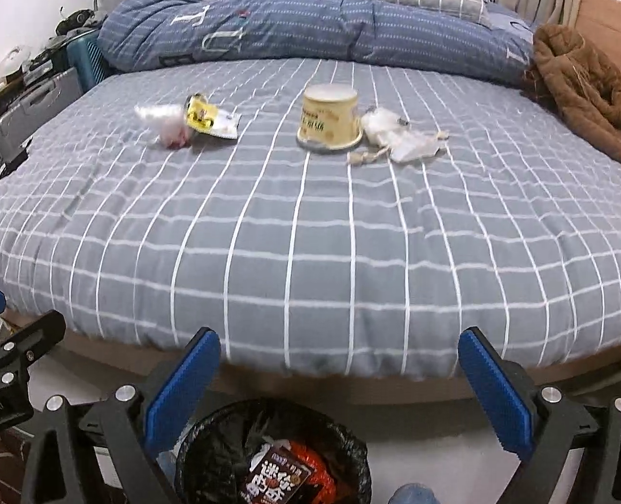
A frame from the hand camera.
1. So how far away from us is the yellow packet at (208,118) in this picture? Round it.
38 cm.
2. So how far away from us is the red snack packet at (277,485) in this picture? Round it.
42 cm.
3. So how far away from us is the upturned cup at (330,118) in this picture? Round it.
32 cm.
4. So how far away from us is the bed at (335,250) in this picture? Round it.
24 cm.
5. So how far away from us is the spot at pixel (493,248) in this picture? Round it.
24 cm.
